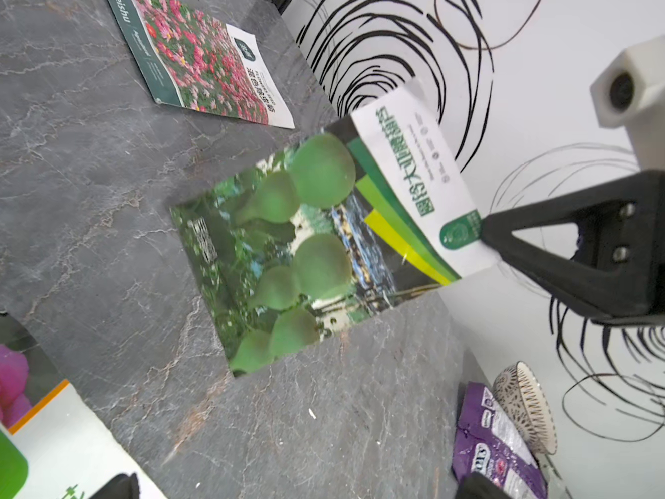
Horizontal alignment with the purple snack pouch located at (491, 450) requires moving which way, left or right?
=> Right
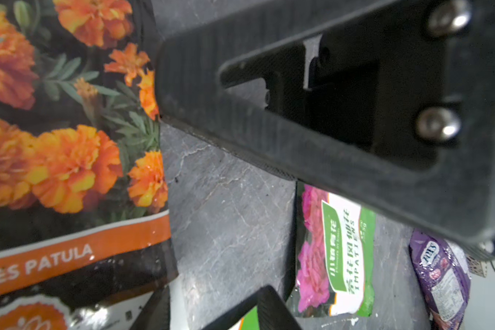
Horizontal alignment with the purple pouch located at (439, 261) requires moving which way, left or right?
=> Right
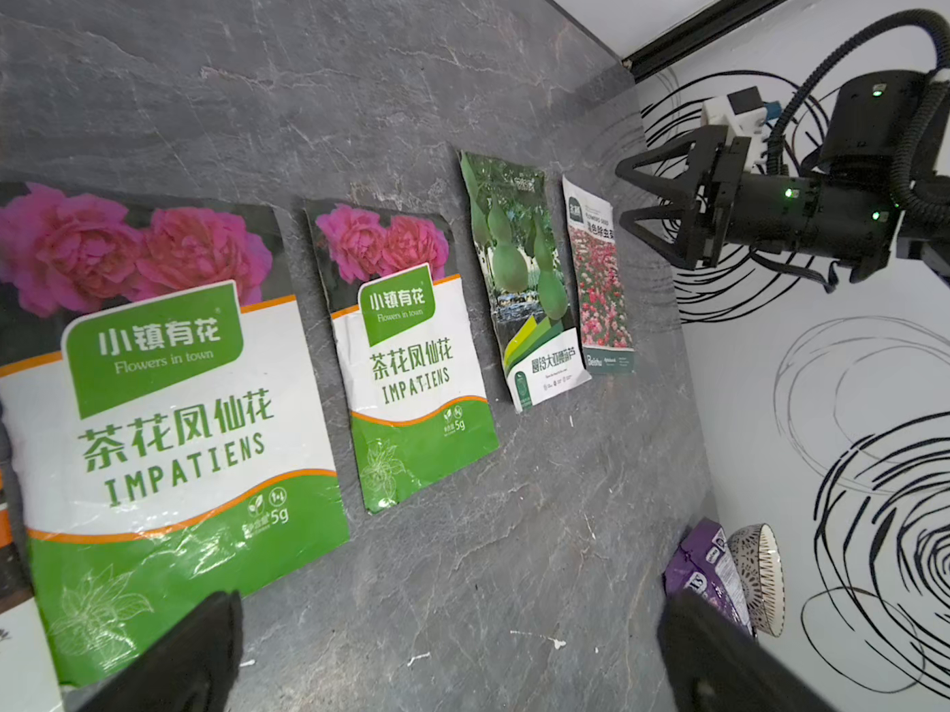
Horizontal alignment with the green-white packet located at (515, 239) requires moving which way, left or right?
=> Right
